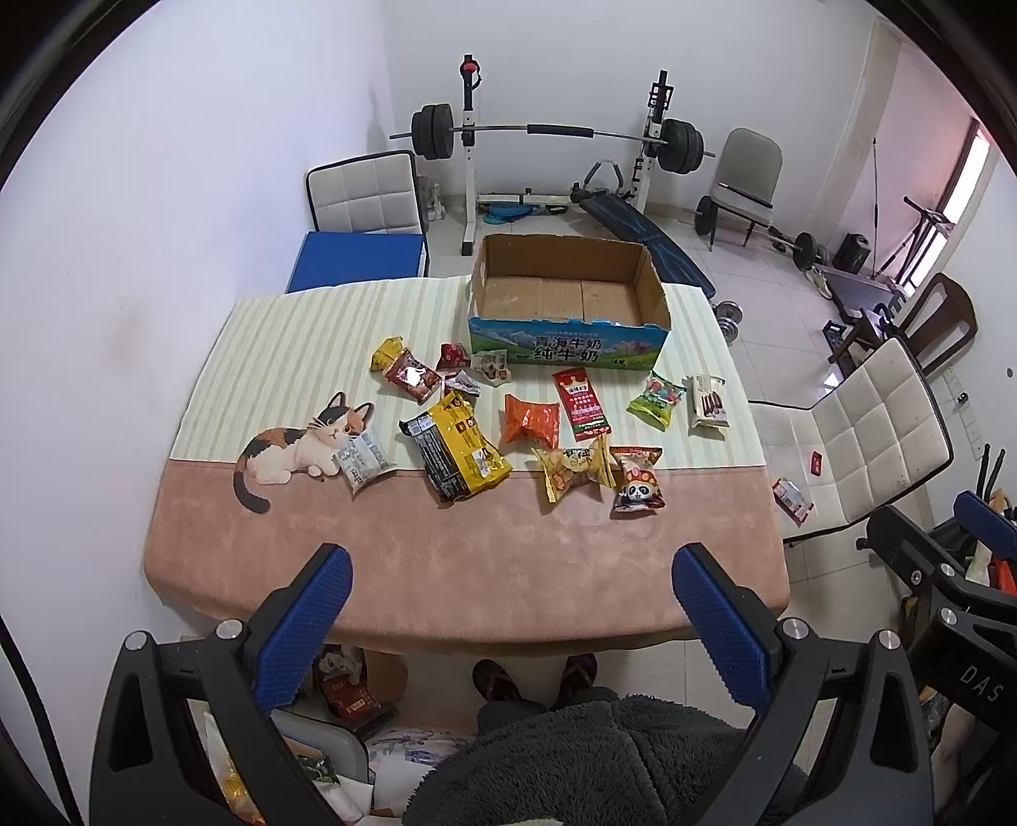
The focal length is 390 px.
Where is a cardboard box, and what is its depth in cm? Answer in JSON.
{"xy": [552, 299], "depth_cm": 74.2}
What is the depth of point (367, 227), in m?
1.120
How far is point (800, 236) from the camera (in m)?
1.894
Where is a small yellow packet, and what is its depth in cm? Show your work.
Pixel: (566, 466)
Edge pixels: (545, 475), (609, 462)
Apparent size = sqrt((609 - 545)^2 + (475 - 462)^2) = 65 px
Physical size: about 9.5 cm
Depth = focal length * physical size / apparent size = 390 * 9.5 / 65 = 57.0 cm
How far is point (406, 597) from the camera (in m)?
0.489
